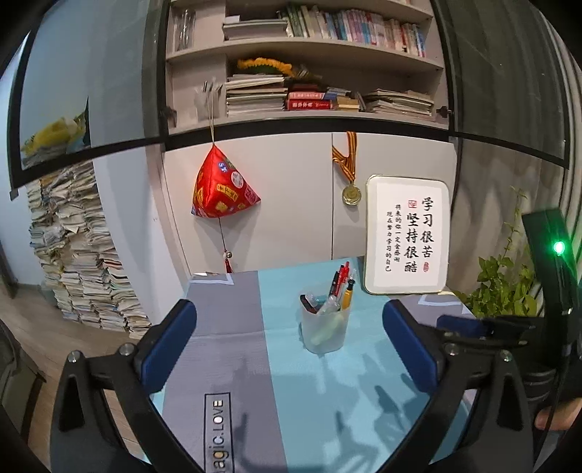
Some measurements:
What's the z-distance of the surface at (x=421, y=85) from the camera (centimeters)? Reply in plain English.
In this image, the depth of the surface at (x=421, y=85) is roughly 69.6 cm.
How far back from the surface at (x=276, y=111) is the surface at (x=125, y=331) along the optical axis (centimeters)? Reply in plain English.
The extra depth of the surface at (x=125, y=331) over the surface at (x=276, y=111) is 27.4 cm.
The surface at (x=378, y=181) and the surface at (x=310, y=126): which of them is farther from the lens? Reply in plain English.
Between the surface at (x=378, y=181) and the surface at (x=310, y=126), the more distant from the lens is the surface at (x=310, y=126).
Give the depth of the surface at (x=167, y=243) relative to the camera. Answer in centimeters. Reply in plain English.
In this image, the depth of the surface at (x=167, y=243) is roughly 63.3 cm.
